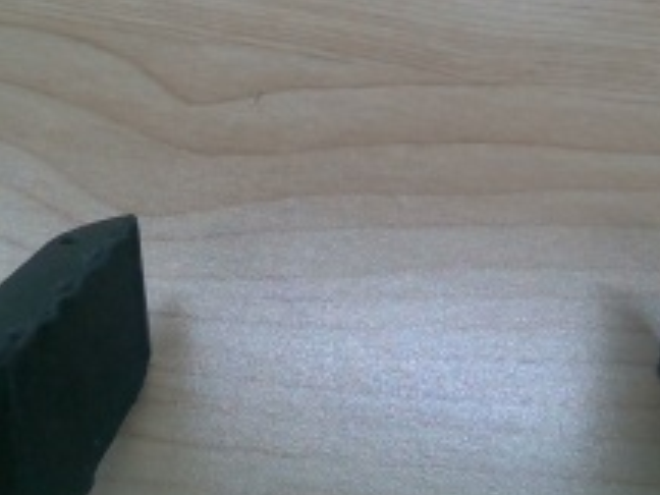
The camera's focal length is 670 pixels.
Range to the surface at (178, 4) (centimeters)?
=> approximately 13.8 centimeters
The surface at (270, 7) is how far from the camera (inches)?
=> approximately 5.4 inches
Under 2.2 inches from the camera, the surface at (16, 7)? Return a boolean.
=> false
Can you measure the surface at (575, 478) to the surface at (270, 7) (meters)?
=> approximately 0.105 meters
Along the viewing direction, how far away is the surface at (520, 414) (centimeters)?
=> approximately 10.2 centimeters
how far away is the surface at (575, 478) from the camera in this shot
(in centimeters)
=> approximately 9.8 centimeters
